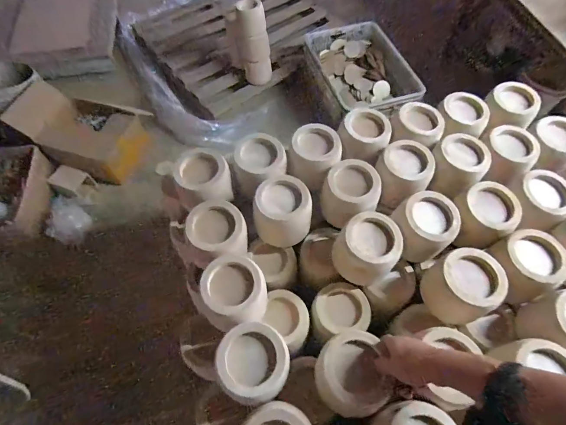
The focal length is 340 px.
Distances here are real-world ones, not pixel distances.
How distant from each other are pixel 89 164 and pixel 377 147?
1285 mm

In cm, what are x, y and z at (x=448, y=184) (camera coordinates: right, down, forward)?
(38.1, -6.5, 78.6)

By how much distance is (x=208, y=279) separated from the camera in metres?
0.661

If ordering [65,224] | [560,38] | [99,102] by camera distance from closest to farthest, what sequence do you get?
[560,38]
[65,224]
[99,102]

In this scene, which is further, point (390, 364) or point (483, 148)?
point (483, 148)

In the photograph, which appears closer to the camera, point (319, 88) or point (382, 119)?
point (382, 119)

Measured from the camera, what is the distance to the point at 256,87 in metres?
1.720

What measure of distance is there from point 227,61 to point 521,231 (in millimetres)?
1469

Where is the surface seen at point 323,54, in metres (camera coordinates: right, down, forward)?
(0.193, -0.752, 1.630)

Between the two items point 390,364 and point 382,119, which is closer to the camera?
point 390,364

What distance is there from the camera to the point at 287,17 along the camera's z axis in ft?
6.833

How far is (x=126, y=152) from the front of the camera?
1585mm

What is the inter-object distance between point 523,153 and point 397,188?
31.9cm

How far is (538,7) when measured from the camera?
1188mm

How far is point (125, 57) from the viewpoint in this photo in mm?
1804

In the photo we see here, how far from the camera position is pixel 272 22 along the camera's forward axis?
2.113 meters

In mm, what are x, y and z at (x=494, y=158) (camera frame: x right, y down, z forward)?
(498, -127, 805)

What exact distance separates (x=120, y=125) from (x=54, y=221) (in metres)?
0.514

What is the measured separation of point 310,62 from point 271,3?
2.351 ft

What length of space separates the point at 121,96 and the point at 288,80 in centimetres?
81.8

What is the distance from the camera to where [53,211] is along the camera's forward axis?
143.0 cm

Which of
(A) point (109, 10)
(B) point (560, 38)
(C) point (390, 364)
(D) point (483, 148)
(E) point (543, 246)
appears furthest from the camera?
(A) point (109, 10)

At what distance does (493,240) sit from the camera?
743mm
